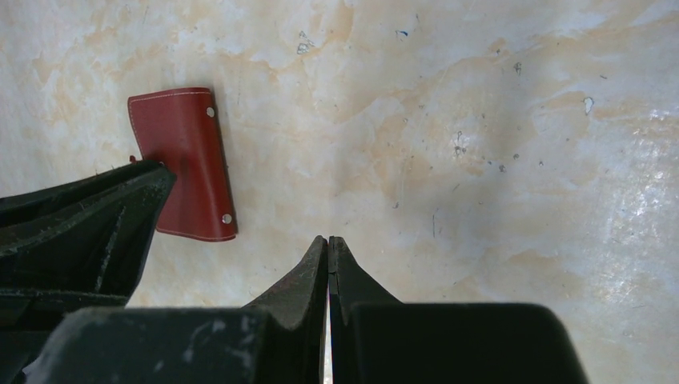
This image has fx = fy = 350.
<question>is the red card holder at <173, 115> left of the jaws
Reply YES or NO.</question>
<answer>YES.</answer>
